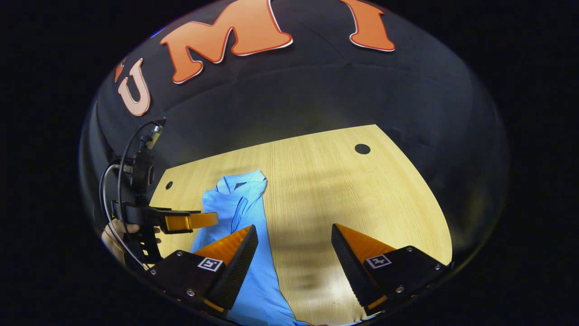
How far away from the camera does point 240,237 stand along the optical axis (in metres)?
0.11

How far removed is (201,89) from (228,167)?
0.34m

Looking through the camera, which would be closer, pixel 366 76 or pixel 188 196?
pixel 366 76

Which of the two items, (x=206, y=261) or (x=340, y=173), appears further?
(x=340, y=173)

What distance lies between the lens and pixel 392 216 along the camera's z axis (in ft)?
0.84

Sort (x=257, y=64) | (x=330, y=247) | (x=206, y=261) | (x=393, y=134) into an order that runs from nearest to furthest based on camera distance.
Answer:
(x=206, y=261) → (x=330, y=247) → (x=257, y=64) → (x=393, y=134)

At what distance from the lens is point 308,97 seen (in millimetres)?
397

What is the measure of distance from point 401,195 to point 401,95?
0.40 metres

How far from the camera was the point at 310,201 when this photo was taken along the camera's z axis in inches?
13.63

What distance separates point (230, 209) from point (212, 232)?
89mm

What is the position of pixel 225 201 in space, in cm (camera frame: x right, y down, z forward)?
(-18.3, 11.2, 36.9)

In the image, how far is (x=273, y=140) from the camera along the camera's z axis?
57.0 centimetres

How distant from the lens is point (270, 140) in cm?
56.8

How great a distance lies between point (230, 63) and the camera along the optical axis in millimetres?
263

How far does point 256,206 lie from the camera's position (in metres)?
0.35

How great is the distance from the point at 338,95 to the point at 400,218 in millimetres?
429

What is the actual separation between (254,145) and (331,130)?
1.061ft

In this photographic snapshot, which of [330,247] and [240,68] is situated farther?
[240,68]

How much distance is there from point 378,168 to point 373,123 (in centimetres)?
27.0

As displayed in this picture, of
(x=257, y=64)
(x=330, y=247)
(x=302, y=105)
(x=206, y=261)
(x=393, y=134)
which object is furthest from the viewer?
(x=393, y=134)

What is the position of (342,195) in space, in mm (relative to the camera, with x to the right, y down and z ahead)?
(129, 81, 338)

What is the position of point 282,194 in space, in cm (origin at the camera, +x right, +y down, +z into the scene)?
(-2.2, 8.4, 38.1)

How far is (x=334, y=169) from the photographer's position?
0.41 meters
